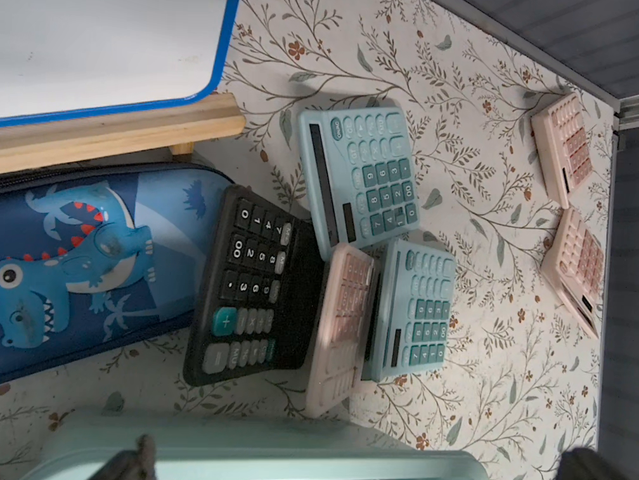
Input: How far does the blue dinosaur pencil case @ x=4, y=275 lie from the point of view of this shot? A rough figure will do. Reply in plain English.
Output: Estimated at 0.25 metres.
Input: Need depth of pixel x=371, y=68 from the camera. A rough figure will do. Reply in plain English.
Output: Approximately 0.42 metres.
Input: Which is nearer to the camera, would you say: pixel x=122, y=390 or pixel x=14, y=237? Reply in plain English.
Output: That's pixel x=14, y=237.
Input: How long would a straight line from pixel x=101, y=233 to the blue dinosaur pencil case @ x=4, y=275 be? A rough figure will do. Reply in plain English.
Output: Somewhere around 0.05 metres.
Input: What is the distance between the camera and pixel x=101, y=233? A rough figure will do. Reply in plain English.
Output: That's 0.27 metres.
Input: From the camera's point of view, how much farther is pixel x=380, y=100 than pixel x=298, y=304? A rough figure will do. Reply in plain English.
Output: Approximately 0.06 metres.
